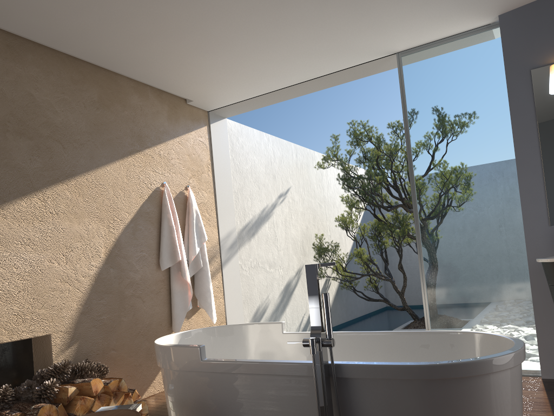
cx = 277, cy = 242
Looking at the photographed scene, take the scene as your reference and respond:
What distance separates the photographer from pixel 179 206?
5077 millimetres

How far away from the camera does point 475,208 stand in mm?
4197

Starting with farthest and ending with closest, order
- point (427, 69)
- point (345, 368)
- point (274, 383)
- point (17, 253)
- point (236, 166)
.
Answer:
point (236, 166) > point (427, 69) > point (17, 253) > point (274, 383) > point (345, 368)

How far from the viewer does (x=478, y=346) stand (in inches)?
101

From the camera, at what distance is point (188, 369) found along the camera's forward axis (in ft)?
8.41

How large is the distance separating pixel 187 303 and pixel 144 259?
0.64 meters

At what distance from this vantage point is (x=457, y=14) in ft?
12.8

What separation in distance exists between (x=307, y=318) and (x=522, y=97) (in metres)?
4.39

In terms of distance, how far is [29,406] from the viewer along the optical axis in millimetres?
3187

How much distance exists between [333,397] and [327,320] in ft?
1.19

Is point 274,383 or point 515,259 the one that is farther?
point 515,259

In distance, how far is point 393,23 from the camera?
3.95 meters

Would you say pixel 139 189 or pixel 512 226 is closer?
pixel 512 226

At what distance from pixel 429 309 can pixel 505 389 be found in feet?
7.98

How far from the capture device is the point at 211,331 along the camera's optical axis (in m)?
3.35

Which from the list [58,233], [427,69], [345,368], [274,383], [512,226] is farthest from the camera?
[427,69]

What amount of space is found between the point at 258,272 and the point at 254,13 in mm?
3407

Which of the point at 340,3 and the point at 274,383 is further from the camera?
the point at 340,3

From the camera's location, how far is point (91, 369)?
3678mm

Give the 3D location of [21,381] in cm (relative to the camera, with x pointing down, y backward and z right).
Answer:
(106, -367, -196)

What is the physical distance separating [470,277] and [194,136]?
10.7 ft

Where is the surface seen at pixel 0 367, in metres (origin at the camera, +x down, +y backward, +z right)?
(0.92, -3.55, -2.05)

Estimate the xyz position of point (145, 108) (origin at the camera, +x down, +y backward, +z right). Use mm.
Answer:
(-1343, -4797, -1315)
